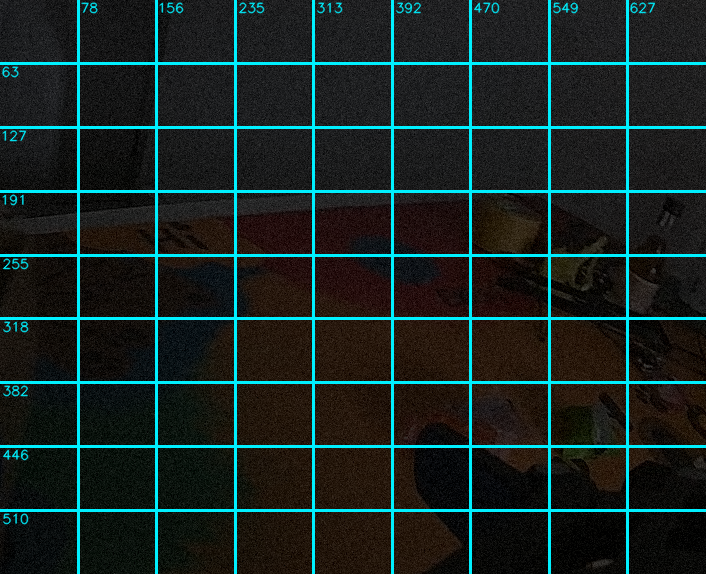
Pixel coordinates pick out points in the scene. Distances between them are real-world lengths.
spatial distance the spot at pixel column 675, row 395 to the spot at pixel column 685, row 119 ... 22 inches.
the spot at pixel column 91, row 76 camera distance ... 73 inches.
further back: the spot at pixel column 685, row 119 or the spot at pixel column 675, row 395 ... The spot at pixel column 685, row 119.
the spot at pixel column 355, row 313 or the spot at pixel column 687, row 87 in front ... The spot at pixel column 355, row 313.
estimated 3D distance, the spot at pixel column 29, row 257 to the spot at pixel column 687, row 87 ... 39 inches.
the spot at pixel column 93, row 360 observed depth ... 15 inches.
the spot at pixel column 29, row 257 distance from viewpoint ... 11 inches.
